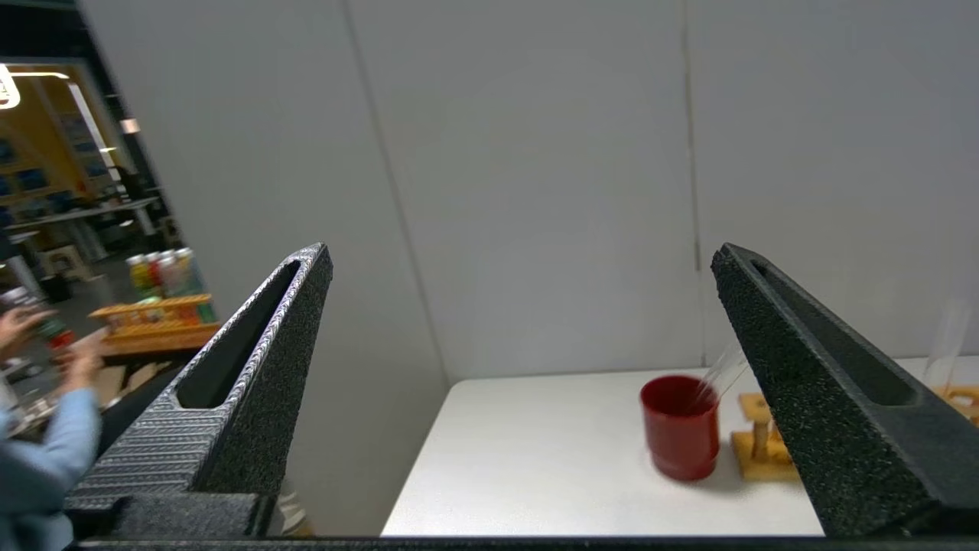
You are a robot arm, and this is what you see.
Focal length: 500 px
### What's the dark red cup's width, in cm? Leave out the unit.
7.2

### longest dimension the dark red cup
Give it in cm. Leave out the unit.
11.1

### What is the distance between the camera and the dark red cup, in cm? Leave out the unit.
49.9

